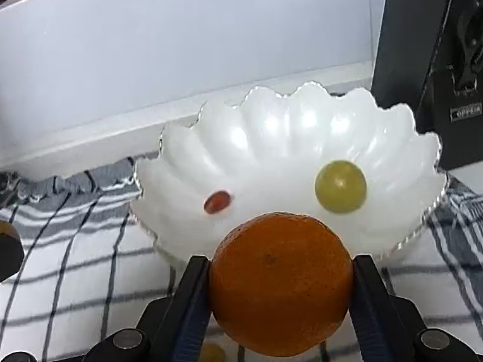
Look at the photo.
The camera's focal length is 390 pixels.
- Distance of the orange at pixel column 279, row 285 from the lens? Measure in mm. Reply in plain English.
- The camera is separated from the orange at pixel column 279, row 285 by 99 millimetres.
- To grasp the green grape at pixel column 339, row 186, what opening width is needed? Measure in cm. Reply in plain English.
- A gripper closing on the green grape at pixel column 339, row 186 needs an opening of about 4.7 centimetres.
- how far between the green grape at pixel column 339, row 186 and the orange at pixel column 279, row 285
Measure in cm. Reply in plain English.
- Between the green grape at pixel column 339, row 186 and the orange at pixel column 279, row 285, the distance is 25.3 centimetres.
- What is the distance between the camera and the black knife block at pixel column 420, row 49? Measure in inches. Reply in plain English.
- Relative to the camera, the black knife block at pixel column 420, row 49 sits at a depth of 13.9 inches.
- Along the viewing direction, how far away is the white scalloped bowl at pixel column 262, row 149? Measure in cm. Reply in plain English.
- In camera coordinates, the white scalloped bowl at pixel column 262, row 149 has a depth of 44.7 centimetres.
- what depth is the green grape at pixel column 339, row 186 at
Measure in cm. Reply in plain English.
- The range from the camera to the green grape at pixel column 339, row 186 is 34.6 centimetres.
